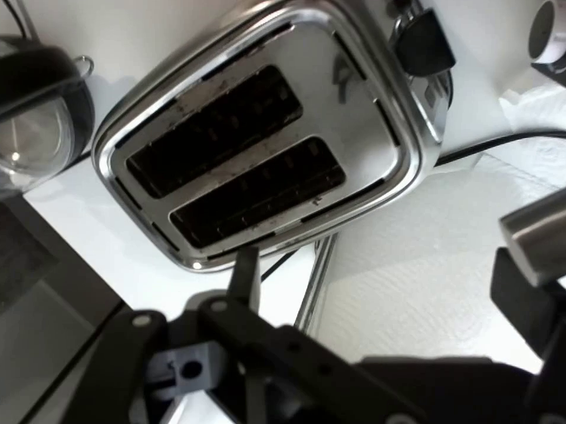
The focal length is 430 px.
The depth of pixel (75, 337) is 78.4 inches.
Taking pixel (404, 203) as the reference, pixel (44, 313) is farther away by 56.7 inches.
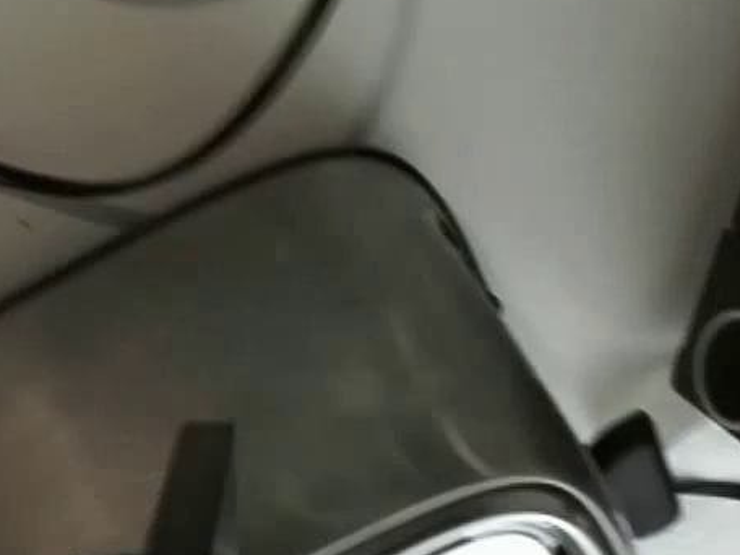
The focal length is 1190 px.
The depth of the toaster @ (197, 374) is 12.9 inches.
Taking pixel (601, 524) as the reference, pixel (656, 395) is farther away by 9.0 inches.
